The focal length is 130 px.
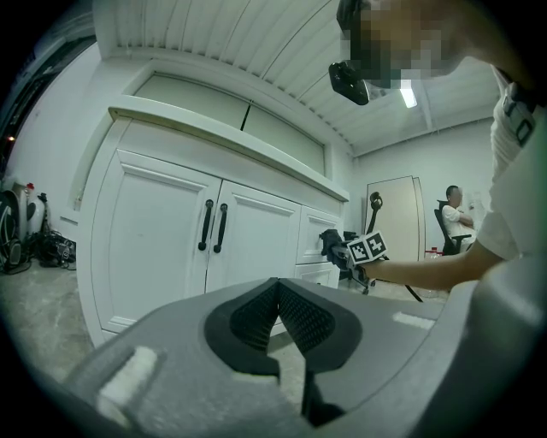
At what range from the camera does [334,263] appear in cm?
43.9

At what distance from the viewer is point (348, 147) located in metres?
2.635

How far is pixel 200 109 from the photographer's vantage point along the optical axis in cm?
124.6

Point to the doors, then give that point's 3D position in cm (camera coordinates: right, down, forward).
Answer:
(170, 247), at (-23.1, 7.2, 23.5)

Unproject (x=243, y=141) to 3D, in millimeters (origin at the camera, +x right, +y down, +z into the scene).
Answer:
(-85, -198, 315)

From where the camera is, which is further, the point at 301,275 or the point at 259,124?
the point at 259,124

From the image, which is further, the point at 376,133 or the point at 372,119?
the point at 376,133

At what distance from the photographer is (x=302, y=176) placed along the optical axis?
0.453 m

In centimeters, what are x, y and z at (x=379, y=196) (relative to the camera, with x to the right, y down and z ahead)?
(124.7, -22.4, 127.5)

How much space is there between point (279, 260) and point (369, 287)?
58.53 inches

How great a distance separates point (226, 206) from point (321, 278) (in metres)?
0.499

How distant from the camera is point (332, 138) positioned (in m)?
2.316

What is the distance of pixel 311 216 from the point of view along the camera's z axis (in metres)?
0.497

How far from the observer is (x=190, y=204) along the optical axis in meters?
0.268

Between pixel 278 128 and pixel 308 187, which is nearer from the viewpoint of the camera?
pixel 308 187

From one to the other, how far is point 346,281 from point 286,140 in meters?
2.200

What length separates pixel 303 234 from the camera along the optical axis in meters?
0.469

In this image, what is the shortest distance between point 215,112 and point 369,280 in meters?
2.164
